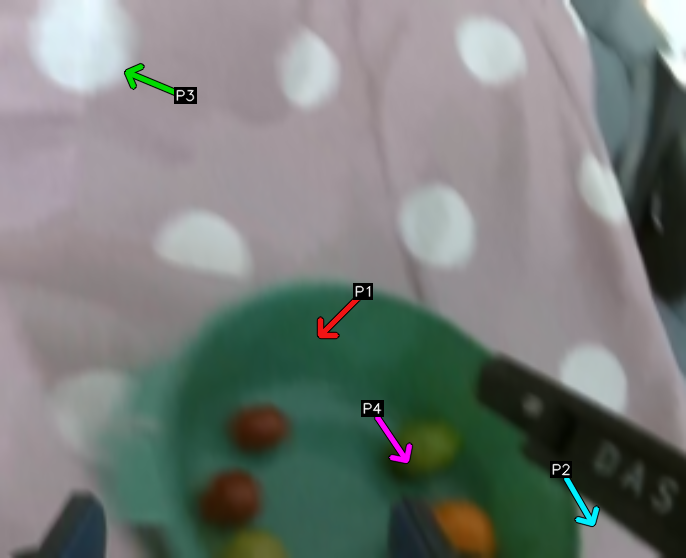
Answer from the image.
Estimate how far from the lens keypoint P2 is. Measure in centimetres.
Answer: 33.4 cm.
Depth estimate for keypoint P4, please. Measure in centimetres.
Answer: 27.3 cm.
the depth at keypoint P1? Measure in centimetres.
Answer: 27.5 cm.
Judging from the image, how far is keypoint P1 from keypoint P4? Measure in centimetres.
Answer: 8.4 cm.
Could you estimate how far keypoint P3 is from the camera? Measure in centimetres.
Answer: 29.7 cm.
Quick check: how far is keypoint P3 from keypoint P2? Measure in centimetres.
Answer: 45.7 cm.
